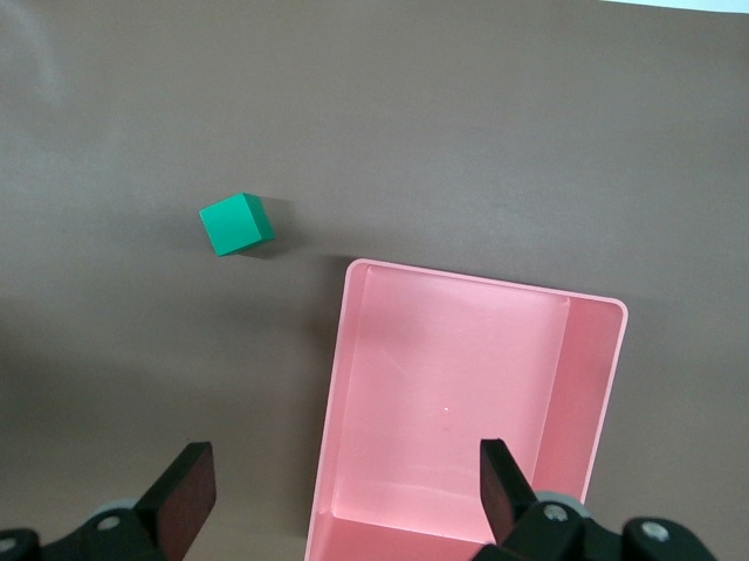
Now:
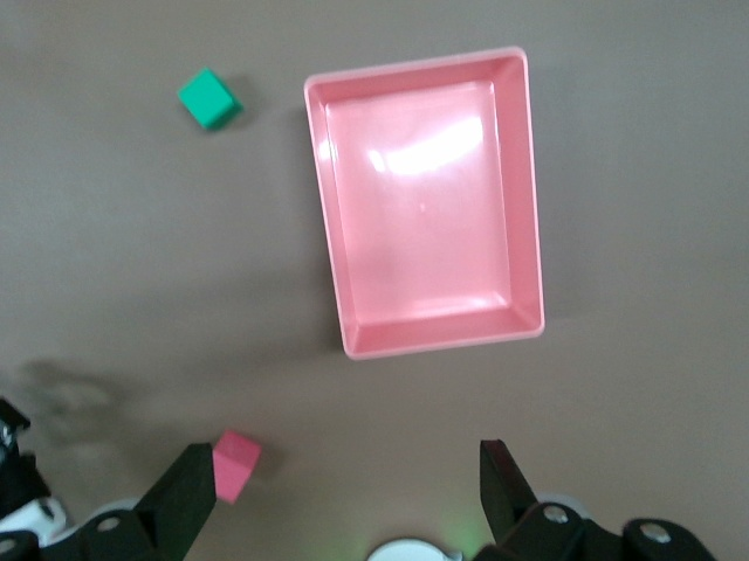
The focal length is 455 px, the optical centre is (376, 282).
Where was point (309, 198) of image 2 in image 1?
[318, 359]
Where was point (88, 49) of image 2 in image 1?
[118, 123]
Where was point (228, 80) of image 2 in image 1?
[265, 200]
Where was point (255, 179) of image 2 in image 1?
[262, 320]
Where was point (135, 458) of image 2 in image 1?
out of view
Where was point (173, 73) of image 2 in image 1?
[206, 176]
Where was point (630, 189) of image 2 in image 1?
[694, 461]
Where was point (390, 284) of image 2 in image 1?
[382, 482]
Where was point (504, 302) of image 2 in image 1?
hidden
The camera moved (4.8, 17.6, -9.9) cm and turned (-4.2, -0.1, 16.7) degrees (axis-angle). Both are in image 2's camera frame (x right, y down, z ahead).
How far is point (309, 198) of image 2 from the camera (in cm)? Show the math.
Match in image 1: (318, 359)
Lens distortion: small
Corrected for the turn = (318, 359) rotated by (4.2, 0.1, -16.7) degrees = (339, 339)
Shift in y = 339 - 198 = 141 px
Pixels from centre = 339 - 282 = 57 px
Depth = (focal length · move down - pixels from centre · move ahead) / shift = (455 · 17.6 - 57 · (-9.9)) / 141 = (8008 - (-564.3)) / 141 = 8572.3 / 141 = 60.8 cm
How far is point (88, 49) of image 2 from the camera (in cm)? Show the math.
Match in image 1: (118, 123)
Lens distortion: small
Corrected for the turn = (118, 123) rotated by (4.2, 0.1, -16.7) degrees = (73, 169)
Shift in y = 169 - 49 = 120 px
Pixels from centre = 169 - 282 = -113 px
Depth = (focal length · move down - pixels from centre · move ahead) / shift = (455 · 17.6 - (-113) · (-9.9)) / 120 = (8008 - 1118.7) / 120 = 6889.3 / 120 = 57.4 cm
